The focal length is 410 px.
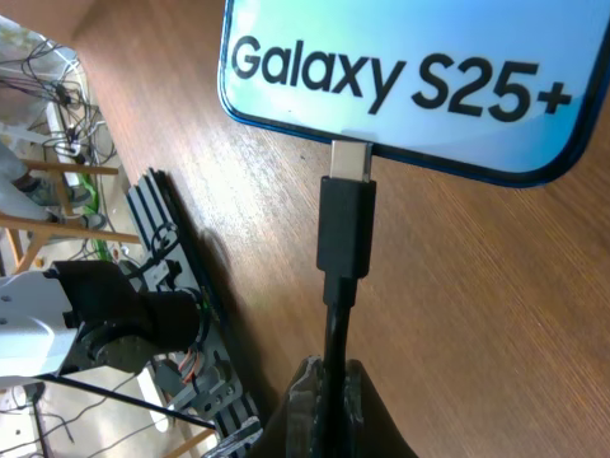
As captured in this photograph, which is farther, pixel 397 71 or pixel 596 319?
pixel 596 319

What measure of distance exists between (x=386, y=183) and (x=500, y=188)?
0.098 meters

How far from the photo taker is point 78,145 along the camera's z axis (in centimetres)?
223.5

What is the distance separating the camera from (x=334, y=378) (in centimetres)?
8.7

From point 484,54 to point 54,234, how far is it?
187.4 centimetres

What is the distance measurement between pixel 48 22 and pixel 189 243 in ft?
1.557

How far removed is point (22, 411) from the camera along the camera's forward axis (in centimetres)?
212.5

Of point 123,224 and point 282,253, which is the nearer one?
point 282,253

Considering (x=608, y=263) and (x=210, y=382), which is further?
(x=210, y=382)

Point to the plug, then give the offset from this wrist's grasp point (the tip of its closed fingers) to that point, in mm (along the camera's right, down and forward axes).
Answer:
(347,219), offset (1, -36, -13)

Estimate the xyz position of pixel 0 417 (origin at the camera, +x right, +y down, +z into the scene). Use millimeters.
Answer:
(-1535, 956, 2205)

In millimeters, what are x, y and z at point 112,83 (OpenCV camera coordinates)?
(-285, -216, 633)

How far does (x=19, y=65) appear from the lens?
226.4cm

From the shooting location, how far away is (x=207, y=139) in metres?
0.505

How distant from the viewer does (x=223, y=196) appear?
48.1cm

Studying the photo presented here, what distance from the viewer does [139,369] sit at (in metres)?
0.374

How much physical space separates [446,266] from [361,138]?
0.282 metres

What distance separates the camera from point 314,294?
1.309ft
